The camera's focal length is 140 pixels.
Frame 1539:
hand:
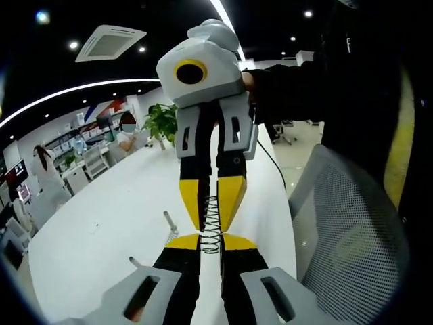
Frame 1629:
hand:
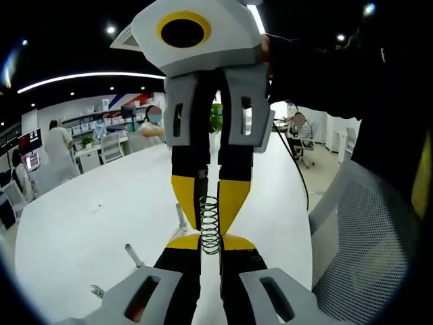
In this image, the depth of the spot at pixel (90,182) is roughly 55 cm.
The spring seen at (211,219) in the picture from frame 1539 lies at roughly 12 cm from the camera.
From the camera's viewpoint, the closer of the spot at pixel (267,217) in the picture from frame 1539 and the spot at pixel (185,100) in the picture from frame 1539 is the spot at pixel (185,100) in the picture from frame 1539.
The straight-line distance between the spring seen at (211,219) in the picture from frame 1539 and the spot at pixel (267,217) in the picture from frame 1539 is 23 cm.
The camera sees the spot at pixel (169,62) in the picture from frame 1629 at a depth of 8 cm.
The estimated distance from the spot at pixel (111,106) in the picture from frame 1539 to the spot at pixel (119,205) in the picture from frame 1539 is 609 cm.
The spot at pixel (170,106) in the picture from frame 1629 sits 10 cm from the camera.
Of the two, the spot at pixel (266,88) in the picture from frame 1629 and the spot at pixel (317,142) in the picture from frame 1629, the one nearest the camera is the spot at pixel (266,88) in the picture from frame 1629.
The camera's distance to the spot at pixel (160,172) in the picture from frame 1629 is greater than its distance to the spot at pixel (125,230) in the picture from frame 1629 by 35 cm.
